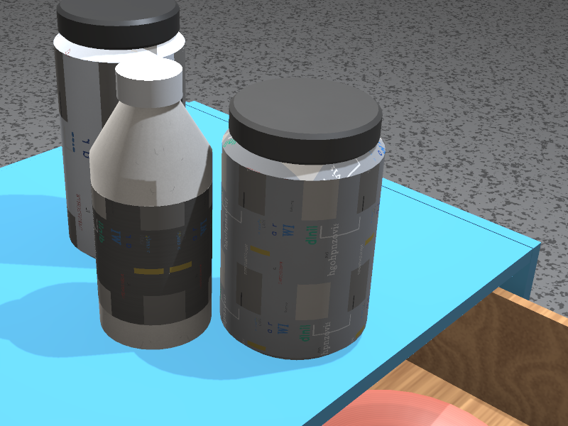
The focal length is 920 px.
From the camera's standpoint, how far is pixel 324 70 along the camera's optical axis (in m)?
2.513

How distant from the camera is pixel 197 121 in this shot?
0.701 meters

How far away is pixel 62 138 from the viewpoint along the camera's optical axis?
49.8 centimetres

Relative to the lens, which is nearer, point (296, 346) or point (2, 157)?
point (296, 346)

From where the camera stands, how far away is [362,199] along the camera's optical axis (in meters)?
0.415

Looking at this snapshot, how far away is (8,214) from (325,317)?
234mm

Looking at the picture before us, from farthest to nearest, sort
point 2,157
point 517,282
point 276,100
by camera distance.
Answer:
point 2,157
point 517,282
point 276,100

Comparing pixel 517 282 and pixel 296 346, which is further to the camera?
pixel 517 282

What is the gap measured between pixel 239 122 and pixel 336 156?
0.149 ft

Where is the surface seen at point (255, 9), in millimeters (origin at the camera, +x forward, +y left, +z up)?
(2977, 93, 660)

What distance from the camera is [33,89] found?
230.5cm

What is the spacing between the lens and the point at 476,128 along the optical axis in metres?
2.215

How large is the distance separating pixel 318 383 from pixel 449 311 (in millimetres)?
97

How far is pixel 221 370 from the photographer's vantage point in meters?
0.444

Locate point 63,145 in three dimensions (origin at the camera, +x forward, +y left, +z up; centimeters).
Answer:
(49.9, 12.0, 3.7)

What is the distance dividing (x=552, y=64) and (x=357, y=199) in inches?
93.94

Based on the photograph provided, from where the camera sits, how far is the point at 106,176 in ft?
1.360
